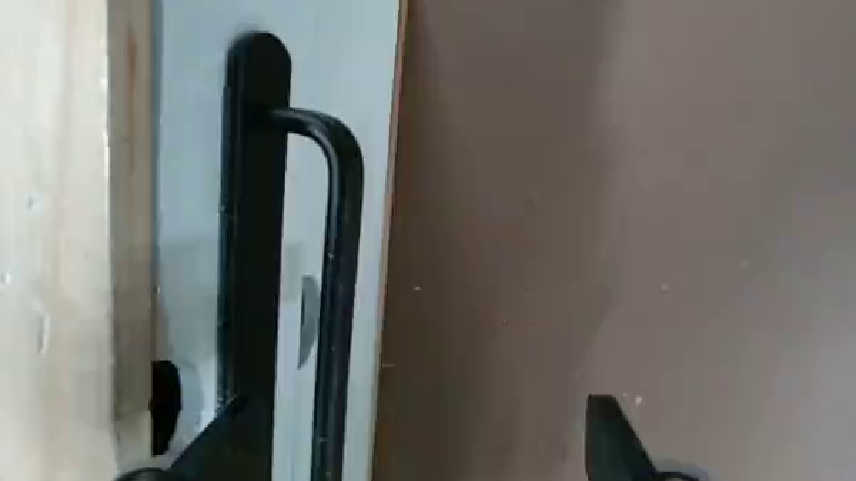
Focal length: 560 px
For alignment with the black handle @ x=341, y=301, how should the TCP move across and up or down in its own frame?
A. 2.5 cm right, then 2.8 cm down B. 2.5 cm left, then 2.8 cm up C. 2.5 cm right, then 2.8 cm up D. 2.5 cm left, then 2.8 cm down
B
